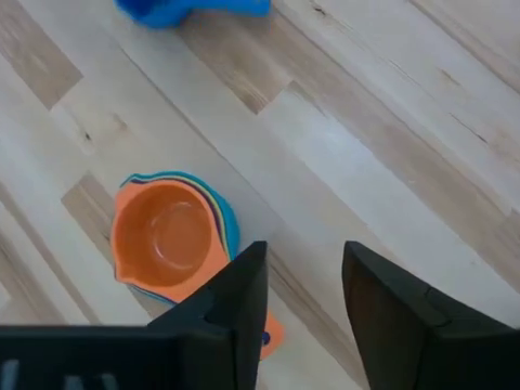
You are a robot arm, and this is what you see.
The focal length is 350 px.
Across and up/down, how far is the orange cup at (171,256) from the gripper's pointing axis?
left: 89 mm, down: 82 mm
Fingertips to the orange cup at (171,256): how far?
186 mm
